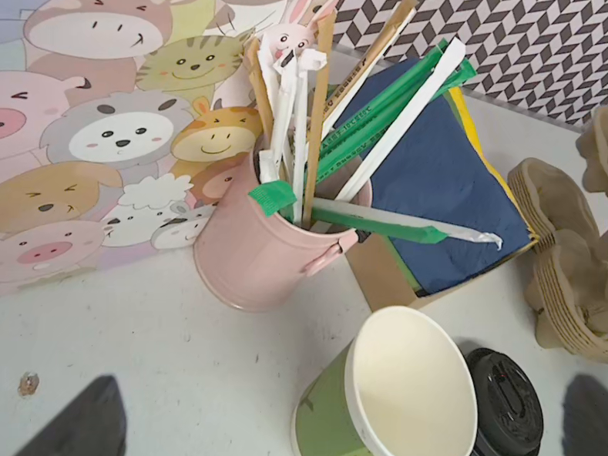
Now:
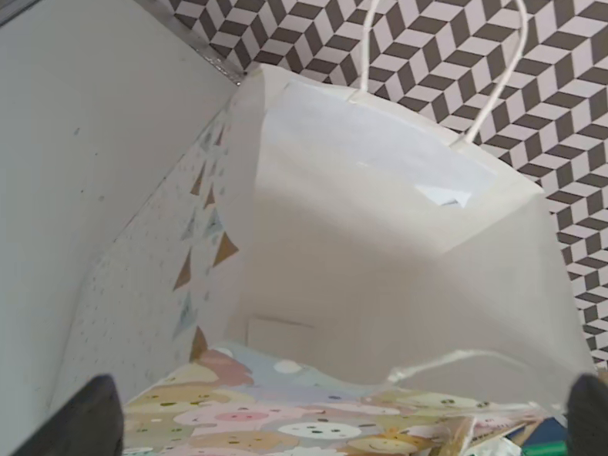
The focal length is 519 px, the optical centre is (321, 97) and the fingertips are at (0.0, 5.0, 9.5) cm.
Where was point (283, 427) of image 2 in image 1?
[72, 144]
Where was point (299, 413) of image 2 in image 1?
[57, 94]
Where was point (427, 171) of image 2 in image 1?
out of view
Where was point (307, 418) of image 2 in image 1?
[82, 108]
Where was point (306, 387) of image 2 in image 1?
out of view
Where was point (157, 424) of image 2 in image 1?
out of view
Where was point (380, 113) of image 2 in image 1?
out of view
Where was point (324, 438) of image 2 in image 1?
[142, 154]
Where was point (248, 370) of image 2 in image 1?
out of view
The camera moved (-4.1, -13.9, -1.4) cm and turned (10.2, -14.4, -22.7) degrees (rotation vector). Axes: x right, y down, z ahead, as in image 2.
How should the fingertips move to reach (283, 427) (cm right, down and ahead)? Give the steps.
In image 1: (72, 144)
Lens distortion: small
Without the rotation = (72, 144) rotated by (-10.2, 14.4, 22.7) degrees = (196, 160)
Shift in y = 160 - 427 = -267 px
Pixels from centre = 160 - 97 = 63 px
Depth = (focal length * move down - pixels from centre * move ahead) / shift = (519 * (-13.9) - 63 * (-1.4)) / (-267) = (-7214.1 - (-88.2)) / (-267) = -7125.9 / (-267) = 26.7 cm
Right of the camera ~ -2.1 cm
Down from the camera ~ 15.9 cm
Offset = (right, down, depth) - fingertips = (-2.1, 15.9, 26.7) - (0.0, 5.0, 9.5) = (-2.1, 10.9, 17.2) cm
Between the fingers? no
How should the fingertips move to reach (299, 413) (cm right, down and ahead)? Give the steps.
In image 1: (57, 94)
Lens distortion: small
Without the rotation = (57, 94) rotated by (-10.2, 14.4, 22.7) degrees = (205, 112)
Shift in y = 112 - 413 = -301 px
Pixels from centre = 112 - 97 = 15 px
Depth = (focal length * move down - pixels from centre * move ahead) / shift = (519 * (-13.9) - 15 * (-1.4)) / (-301) = (-7214.1 - (-21)) / (-301) = -7193.1 / (-301) = 23.9 cm
Right of the camera ~ -1.1 cm
Down from the camera ~ 13.6 cm
Offset = (right, down, depth) - fingertips = (-1.1, 13.6, 23.9) - (0.0, 5.0, 9.5) = (-1.1, 8.6, 14.4) cm
Between the fingers? no
